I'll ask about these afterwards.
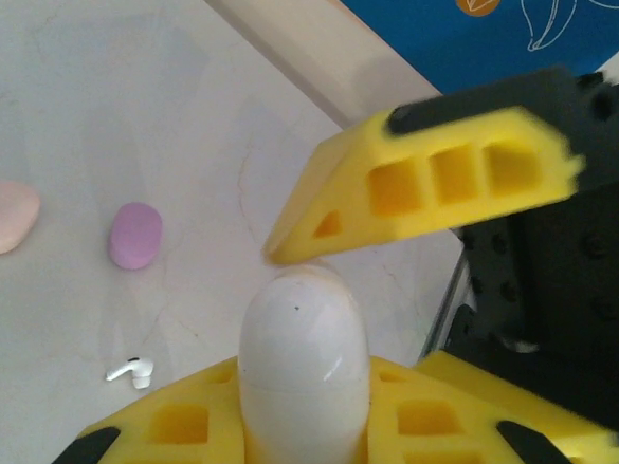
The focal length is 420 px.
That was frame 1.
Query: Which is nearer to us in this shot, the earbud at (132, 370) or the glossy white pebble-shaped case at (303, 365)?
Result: The glossy white pebble-shaped case
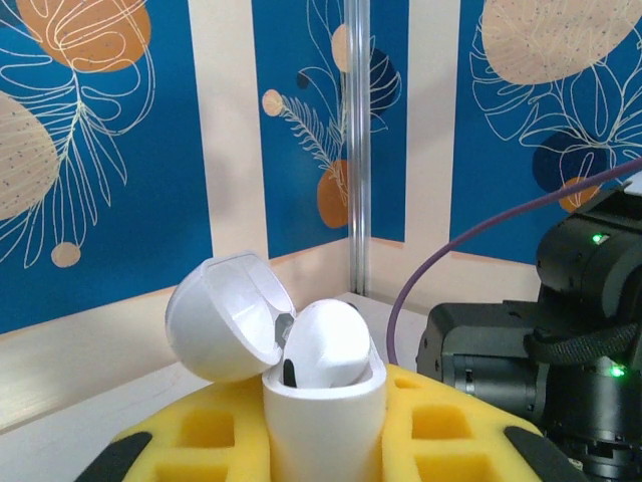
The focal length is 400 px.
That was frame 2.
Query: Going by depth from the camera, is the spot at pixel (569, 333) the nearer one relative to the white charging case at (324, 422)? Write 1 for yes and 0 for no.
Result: 0
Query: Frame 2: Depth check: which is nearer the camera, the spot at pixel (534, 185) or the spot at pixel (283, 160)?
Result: The spot at pixel (534, 185)
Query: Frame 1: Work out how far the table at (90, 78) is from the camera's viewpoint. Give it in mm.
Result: 456 mm
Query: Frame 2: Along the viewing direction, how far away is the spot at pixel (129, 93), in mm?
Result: 579 mm
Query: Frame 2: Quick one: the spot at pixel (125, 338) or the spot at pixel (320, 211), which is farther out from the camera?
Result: The spot at pixel (320, 211)
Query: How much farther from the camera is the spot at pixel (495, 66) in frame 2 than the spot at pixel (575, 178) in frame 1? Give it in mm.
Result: 624 mm
